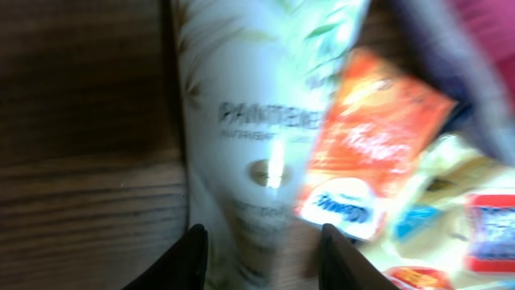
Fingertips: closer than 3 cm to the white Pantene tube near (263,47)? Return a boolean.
False

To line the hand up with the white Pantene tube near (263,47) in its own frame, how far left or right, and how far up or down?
0.2 cm right / 6.4 cm up

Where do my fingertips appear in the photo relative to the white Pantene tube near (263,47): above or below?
Below

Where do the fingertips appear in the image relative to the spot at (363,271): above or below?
Above

